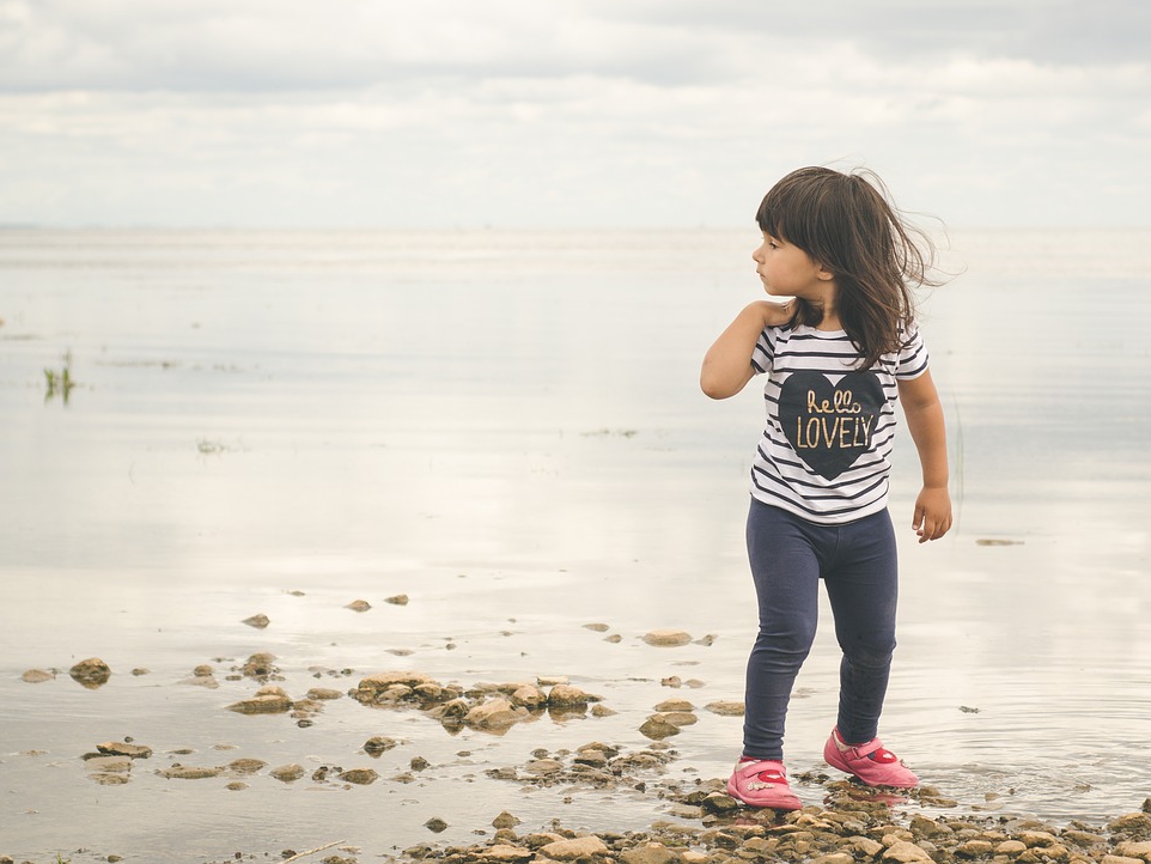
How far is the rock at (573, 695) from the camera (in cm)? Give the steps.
Edges: (546, 701), (601, 699)
Actual size ≈ 21.2 cm
Size in the image = √((601 − 546)² + (701 − 699)²) = 55 px
Focal length ≈ 1660 px
Distance = focal length × actual size / size in the image = 1660 × 21.2 / 55 = 639.9 cm
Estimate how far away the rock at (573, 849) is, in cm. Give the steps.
Edges: (539, 854), (605, 843)
Actual size ≈ 18.8 cm
Size in the image = √((605 − 539)² + (854 − 843)²) = 67 px
Distance = focal length × actual size / size in the image = 1660 × 18.8 / 67 = 465.8 cm
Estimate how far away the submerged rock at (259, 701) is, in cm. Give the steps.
Edges: (228, 706), (294, 703)
Actual size ≈ 24.9 cm
Size in the image = √((294 − 228)² + (706 − 703)²) = 66 px
Distance = focal length × actual size / size in the image = 1660 × 24.9 / 66 = 626.3 cm
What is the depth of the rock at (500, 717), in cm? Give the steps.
Edges: (463, 720), (529, 715)
Actual size ≈ 24.5 cm
Size in the image = √((529 − 463)² + (720 − 715)²) = 66 px
Distance = focal length × actual size / size in the image = 1660 × 24.5 / 66 = 616.2 cm
